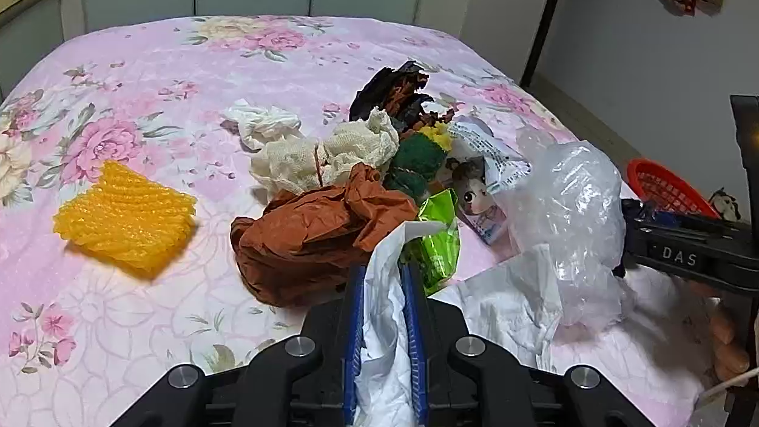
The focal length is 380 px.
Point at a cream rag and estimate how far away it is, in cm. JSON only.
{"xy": [296, 166], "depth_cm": 20.5}
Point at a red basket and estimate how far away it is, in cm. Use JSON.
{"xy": [657, 185], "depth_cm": 41.4}
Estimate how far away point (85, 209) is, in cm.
16.7
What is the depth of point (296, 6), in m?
1.049
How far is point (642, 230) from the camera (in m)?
0.169
